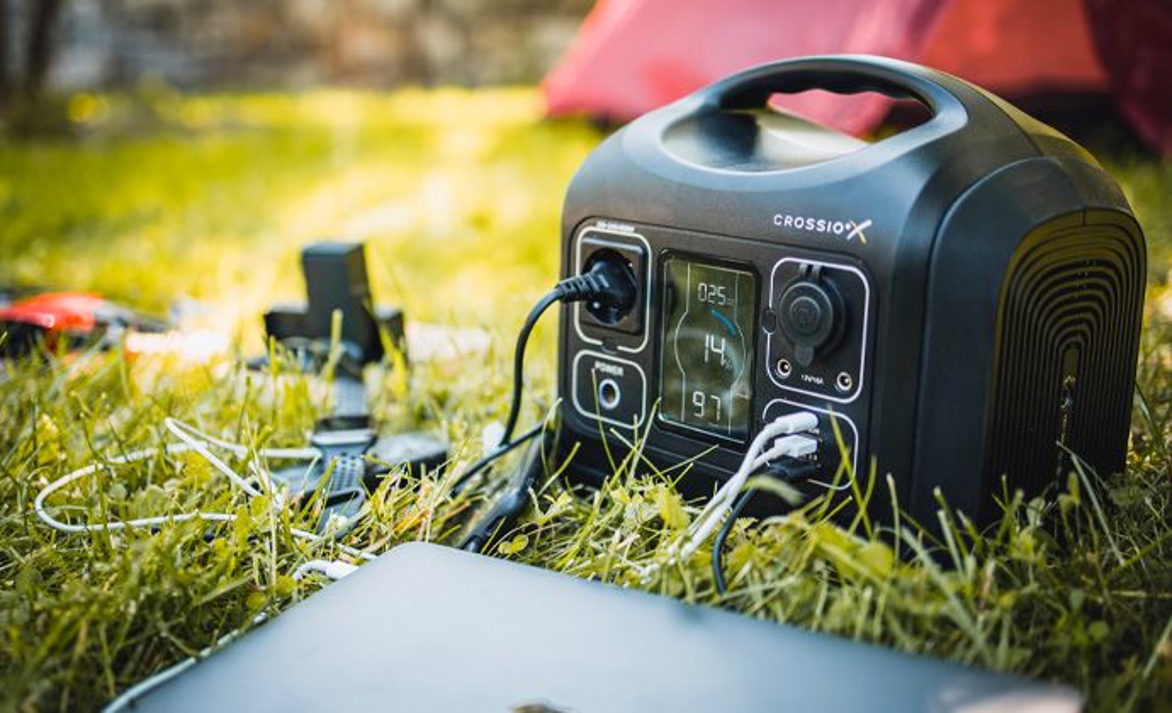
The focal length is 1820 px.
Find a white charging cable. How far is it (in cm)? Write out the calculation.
Location: (213, 459)
Endpoints: (39, 493), (359, 513)
Apparent size = sqrt((359 - 39)^2 + (513 - 493)^2) = 321 px
Real size ≈ 17.8 cm
Distance = focal length * real size / apparent size = 1820 * 17.8 / 321 = 100.9 cm
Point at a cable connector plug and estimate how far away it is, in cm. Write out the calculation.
Location: (603, 287)
Endpoints: (554, 287), (637, 287)
Apparent size = 637 - 554 = 83 px
Real size ≈ 4.4 cm
Distance = focal length * real size / apparent size = 1820 * 4.4 / 83 = 96.5 cm
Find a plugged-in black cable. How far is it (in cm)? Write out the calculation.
Location: (571, 289)
Endpoints: (452, 493), (614, 260)
Apparent size = sqrt((614 - 452)^2 + (493 - 260)^2) = 284 px
Real size ≈ 14.9 cm
Distance = focal length * real size / apparent size = 1820 * 14.9 / 284 = 95.5 cm
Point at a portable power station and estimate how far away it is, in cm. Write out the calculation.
Location: (855, 291)
Endpoints: (564, 270), (1140, 311)
Apparent size = sqrt((1140 - 564)^2 + (311 - 270)^2) = 577 px
Real size ≈ 27.7 cm
Distance = focal length * real size / apparent size = 1820 * 27.7 / 577 = 87.4 cm
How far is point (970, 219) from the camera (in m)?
0.82
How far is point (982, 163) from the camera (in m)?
0.84
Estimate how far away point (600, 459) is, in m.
0.99
